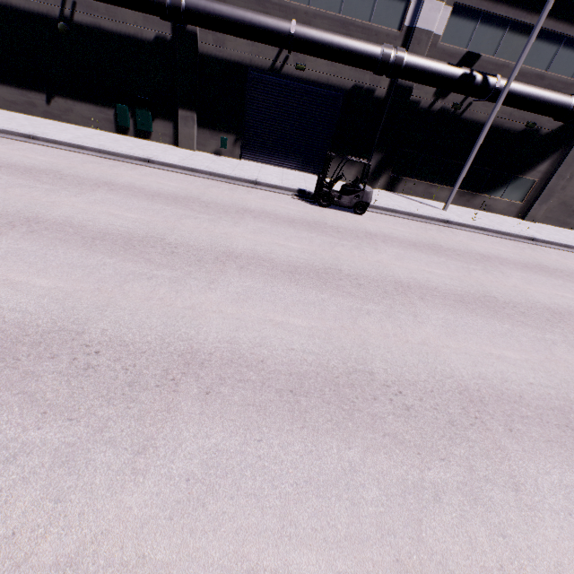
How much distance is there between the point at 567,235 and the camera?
17562 millimetres

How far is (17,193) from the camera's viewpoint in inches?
329

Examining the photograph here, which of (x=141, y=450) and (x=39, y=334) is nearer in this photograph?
(x=141, y=450)

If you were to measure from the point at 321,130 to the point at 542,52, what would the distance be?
37.1 ft

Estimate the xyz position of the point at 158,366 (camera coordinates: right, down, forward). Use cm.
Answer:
(-200, 123, 446)

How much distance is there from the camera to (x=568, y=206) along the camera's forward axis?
1845 cm

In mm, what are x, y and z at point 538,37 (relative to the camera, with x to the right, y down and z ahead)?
(12272, -12184, 14000)

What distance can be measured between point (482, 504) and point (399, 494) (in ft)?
3.74

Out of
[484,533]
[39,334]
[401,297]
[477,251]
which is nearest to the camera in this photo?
[484,533]

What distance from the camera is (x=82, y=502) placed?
295 centimetres

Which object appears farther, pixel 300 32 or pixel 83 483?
pixel 300 32

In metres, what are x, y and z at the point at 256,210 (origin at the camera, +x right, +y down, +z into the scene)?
(-1.20, -2.98, 11.15)

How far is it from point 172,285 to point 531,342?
8.76 metres

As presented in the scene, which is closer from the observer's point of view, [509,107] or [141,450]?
[141,450]

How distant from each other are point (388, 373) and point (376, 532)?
2.54 metres

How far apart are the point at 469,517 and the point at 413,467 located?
74cm

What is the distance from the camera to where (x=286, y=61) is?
47.3ft

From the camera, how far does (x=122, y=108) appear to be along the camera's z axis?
50.5ft

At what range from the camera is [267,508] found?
10.6 feet

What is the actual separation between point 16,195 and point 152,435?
890cm

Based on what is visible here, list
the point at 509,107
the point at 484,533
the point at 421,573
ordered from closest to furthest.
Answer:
the point at 421,573 < the point at 484,533 < the point at 509,107

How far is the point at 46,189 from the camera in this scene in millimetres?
8953

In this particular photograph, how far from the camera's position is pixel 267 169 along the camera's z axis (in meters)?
16.2
